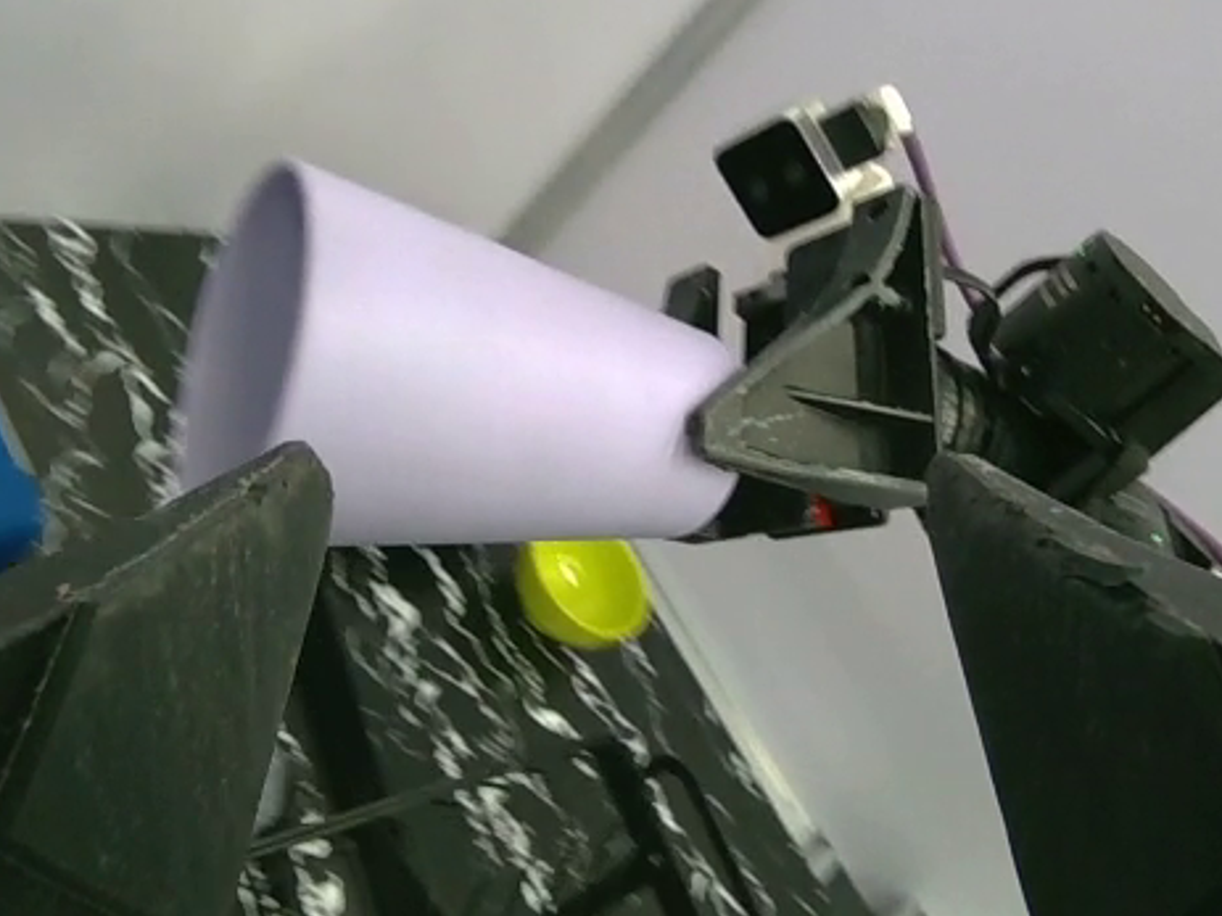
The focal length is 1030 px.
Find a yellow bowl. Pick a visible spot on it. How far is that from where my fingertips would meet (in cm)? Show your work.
Where the fingertips would meet: pixel (632, 473), depth ≈ 14.9 cm
Yellow bowl: pixel (584, 592), depth ≈ 81.4 cm
Forward = object depth − fingertip depth = 81.4 − 14.9 = 66.5 cm
Right of the fingertips ≈ -4.6 cm
Down from the fingertips ≈ 18.1 cm
Straight-line distance = √(forward² + right² + down²) = √(66.5² + (-4.6)² + 18.1²) = 69.1 cm
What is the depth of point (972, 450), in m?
0.352
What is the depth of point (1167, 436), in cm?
36.5
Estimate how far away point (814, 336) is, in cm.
28.9
